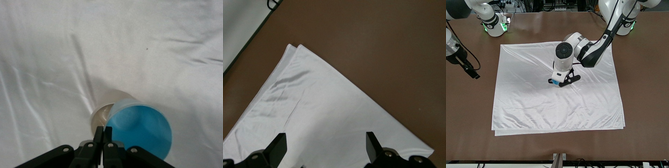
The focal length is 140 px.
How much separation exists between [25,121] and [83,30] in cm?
25.4

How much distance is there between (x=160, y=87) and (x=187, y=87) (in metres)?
0.059

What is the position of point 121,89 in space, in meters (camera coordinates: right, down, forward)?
(0.022, 0.012, 0.311)

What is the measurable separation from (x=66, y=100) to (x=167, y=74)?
0.231m

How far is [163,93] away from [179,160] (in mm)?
177

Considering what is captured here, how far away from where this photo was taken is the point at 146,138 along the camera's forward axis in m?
0.201

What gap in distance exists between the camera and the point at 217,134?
0.322 m

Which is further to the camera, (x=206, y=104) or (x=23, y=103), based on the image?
(x=23, y=103)

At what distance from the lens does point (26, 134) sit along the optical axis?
0.348m

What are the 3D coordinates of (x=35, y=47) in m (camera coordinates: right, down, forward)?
(-0.162, -0.077, 0.301)

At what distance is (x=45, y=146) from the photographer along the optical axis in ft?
1.158

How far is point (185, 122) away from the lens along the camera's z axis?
320 millimetres

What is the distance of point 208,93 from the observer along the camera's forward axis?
30.3cm

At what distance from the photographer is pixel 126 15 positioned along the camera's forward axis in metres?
0.278

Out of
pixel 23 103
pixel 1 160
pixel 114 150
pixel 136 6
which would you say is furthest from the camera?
pixel 1 160

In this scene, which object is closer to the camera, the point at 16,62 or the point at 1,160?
the point at 16,62

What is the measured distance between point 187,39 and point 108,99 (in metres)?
0.206

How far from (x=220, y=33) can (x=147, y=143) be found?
0.261 meters

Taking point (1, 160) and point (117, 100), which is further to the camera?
point (1, 160)

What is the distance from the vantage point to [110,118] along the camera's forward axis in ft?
0.528

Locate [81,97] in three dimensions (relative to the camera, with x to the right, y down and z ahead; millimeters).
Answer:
(-68, 30, 319)

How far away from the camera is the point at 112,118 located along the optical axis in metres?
0.232

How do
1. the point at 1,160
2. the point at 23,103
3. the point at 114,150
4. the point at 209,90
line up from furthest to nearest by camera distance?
the point at 1,160
the point at 23,103
the point at 209,90
the point at 114,150
